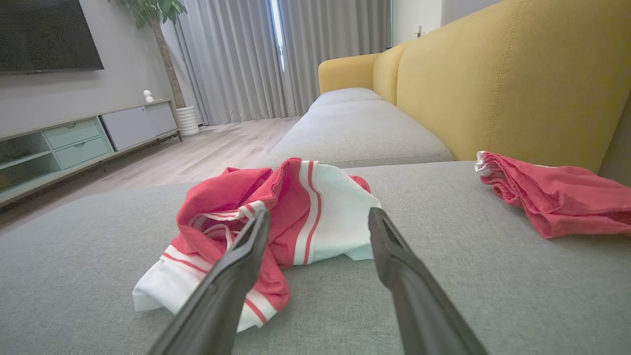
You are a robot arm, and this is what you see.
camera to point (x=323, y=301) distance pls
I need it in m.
About 0.207 m
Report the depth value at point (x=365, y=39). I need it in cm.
About 316.4 cm
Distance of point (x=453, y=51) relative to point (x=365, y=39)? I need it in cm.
About 300.3 cm
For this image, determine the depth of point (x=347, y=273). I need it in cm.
About 22.8 cm
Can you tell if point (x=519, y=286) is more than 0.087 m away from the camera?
Yes
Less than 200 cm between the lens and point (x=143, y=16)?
No
